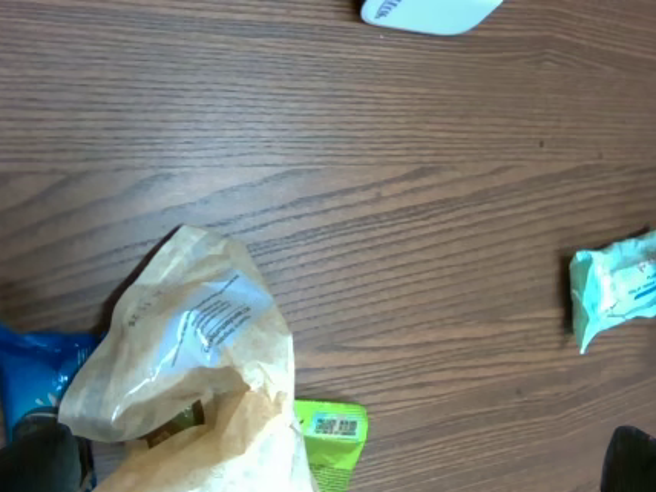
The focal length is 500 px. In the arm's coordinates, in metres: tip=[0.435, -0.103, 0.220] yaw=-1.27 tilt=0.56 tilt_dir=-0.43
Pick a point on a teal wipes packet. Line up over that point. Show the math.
Teal wipes packet: at (618, 275)
Where the gripper would land: (204, 331)
Offset right in the picture ≈ 0.334 m
Offset up in the picture ≈ 0.023 m
Picture right, in the arm's axes = (cos(yaw), sin(yaw)) = (cos(-1.27), sin(-1.27)) = (0.296, -0.955)
Picture up, in the arm's axes = (-sin(yaw), cos(yaw)) = (0.955, 0.296)
Move = offset right * picture right + offset up * picture up = 0.334 * (0.296, -0.955) + 0.023 * (0.955, 0.296) = (0.121, -0.312) m
Goal = tip + move = (0.435, -0.103) + (0.121, -0.312) = (0.556, -0.415) m
Length of the move = sqrt(0.121^2 + (-0.312)^2) = 0.335 m
Lined up before moving (within 0.02 m)? 0.335 >= 0.02, so no
